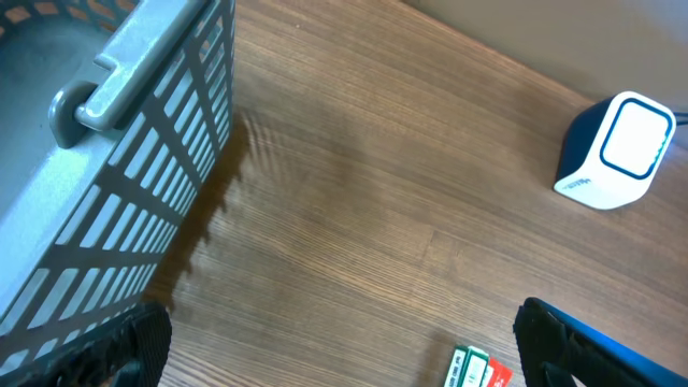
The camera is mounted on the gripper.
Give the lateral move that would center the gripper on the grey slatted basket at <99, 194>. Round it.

left: 0.10 m

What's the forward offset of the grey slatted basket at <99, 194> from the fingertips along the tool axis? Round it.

0.05 m

